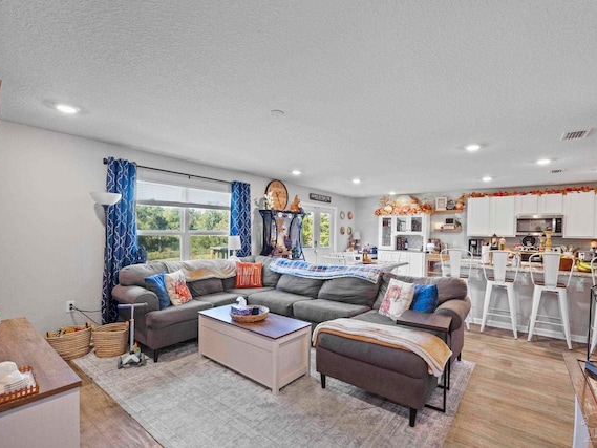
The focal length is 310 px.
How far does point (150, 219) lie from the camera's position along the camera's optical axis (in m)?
4.30

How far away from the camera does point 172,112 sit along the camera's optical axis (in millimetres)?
2760

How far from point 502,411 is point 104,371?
3384 mm

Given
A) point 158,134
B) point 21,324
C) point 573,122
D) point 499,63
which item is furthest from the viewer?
point 158,134

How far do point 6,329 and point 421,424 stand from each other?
9.44 feet

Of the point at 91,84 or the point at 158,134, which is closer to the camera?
the point at 91,84

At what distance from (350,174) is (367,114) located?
9.01 ft

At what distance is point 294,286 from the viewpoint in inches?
170

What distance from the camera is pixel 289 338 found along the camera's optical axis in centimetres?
265

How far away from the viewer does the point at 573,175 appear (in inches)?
203

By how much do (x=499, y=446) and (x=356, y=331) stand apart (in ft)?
3.67

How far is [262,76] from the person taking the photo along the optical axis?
2063 millimetres

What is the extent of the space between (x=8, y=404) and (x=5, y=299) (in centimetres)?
255

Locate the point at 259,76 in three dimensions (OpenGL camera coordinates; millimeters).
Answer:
(-255, 981, -2064)

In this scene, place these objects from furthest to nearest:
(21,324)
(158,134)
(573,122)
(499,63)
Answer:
(158,134), (573,122), (21,324), (499,63)

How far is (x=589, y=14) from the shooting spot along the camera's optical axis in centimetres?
140

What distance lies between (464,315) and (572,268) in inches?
82.1

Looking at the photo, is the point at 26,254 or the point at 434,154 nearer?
the point at 26,254

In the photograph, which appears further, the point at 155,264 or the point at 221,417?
the point at 155,264

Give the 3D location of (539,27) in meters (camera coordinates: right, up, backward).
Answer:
(1.19, 0.97, -1.51)

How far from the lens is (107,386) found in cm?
265

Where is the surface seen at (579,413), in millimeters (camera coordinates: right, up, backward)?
(1275, -860, -1384)

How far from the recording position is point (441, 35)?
160 cm
